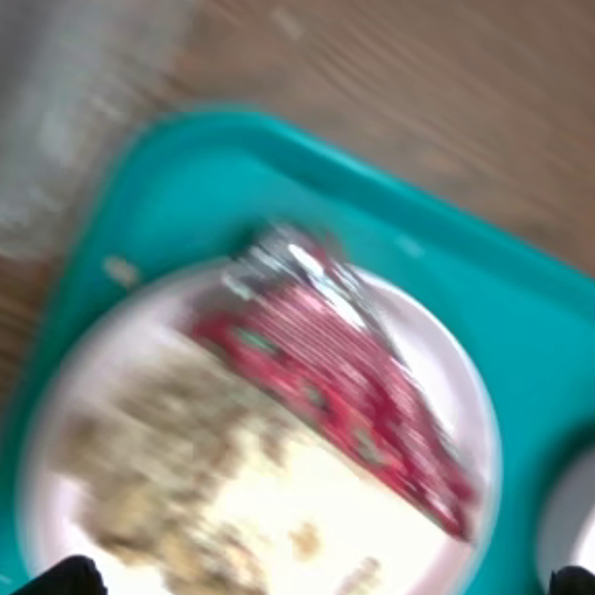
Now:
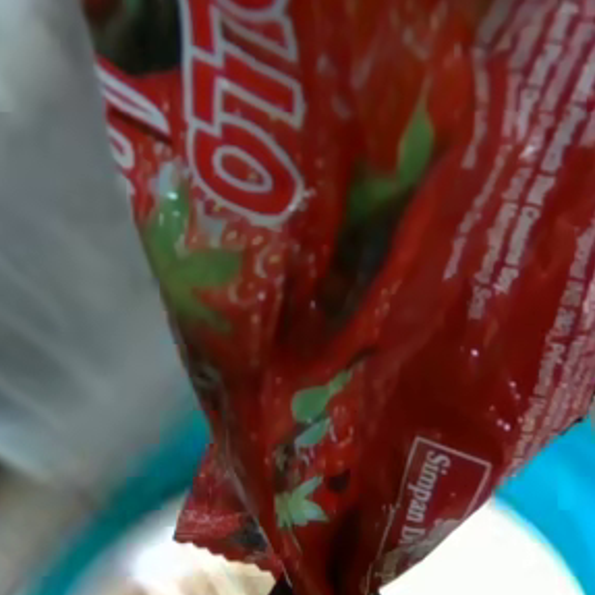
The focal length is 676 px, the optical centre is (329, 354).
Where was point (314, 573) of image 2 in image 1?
on the gripper
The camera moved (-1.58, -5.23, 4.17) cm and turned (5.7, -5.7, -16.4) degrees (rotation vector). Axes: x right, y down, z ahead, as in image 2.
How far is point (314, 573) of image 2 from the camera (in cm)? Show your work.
In image 1: it moves with the camera, so can't triangulate
Estimated depth ≈ 8.0 cm
